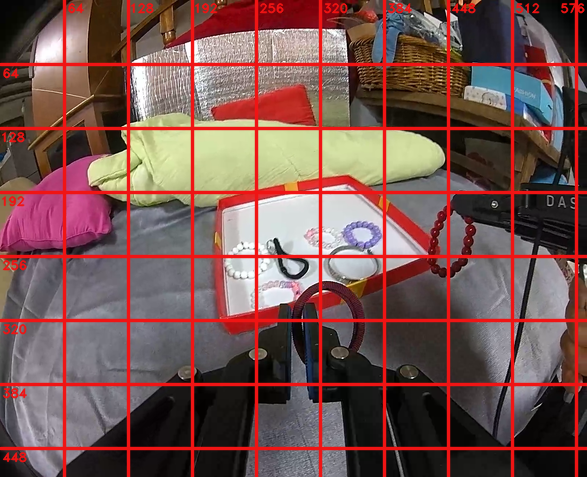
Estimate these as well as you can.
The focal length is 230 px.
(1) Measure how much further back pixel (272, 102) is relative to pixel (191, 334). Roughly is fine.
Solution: Around 565 mm.
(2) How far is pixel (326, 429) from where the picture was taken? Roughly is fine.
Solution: Around 134 mm.
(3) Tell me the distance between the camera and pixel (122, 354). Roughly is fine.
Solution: Around 186 mm.
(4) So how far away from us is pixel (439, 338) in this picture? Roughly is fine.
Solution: Around 178 mm.
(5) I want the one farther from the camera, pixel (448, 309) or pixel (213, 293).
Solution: Pixel (213, 293).
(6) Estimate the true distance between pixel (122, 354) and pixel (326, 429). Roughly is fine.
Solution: Around 233 mm.
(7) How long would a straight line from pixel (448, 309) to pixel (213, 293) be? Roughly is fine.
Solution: Around 276 mm.
